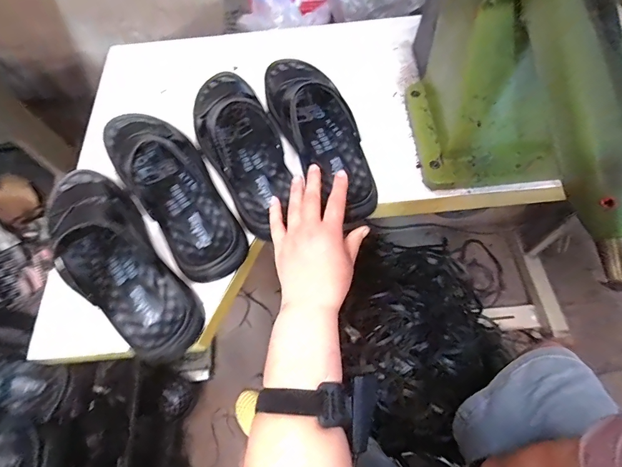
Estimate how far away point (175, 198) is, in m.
0.414
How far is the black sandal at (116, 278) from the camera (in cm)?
40.7
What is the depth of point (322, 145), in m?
0.459
